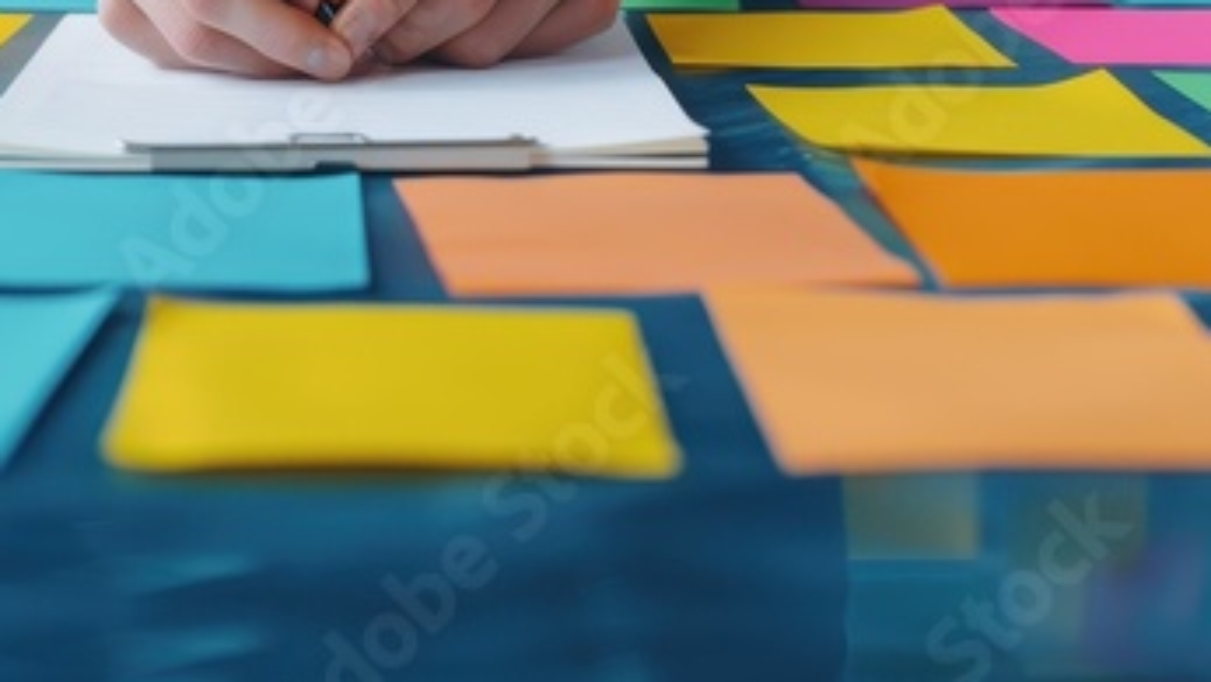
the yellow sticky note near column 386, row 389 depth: 722 millimetres
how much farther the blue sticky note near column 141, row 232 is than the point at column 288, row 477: 129 millimetres
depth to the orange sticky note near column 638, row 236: 825 millimetres
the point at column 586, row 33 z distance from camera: 1031 millimetres
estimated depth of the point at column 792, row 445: 708 millimetres
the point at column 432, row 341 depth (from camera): 748 millimetres
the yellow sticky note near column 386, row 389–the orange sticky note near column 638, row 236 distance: 126 millimetres
